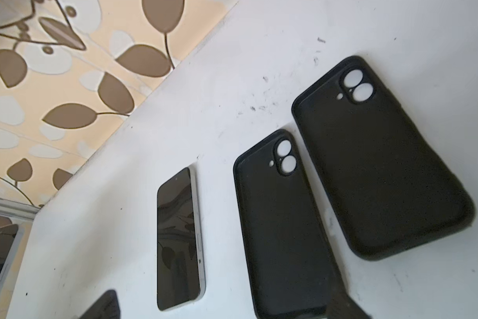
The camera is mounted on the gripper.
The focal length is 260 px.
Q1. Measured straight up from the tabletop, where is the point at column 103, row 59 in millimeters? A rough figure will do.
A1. around 95 millimeters

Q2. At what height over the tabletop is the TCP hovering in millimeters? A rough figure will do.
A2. around 127 millimeters

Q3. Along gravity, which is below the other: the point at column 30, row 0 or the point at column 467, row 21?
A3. the point at column 467, row 21

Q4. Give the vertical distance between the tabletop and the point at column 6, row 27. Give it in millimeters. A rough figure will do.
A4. around 237 millimeters

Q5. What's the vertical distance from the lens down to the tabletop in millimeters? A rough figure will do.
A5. around 207 millimeters

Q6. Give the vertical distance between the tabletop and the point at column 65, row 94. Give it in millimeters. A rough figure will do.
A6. around 112 millimeters

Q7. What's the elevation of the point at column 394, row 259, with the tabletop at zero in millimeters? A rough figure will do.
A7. around 0 millimeters

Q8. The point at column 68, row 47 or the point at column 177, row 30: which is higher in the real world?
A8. the point at column 68, row 47

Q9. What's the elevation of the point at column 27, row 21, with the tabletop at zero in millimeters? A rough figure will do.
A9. around 218 millimeters

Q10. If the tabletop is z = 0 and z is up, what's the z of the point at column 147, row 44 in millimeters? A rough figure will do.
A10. around 51 millimeters

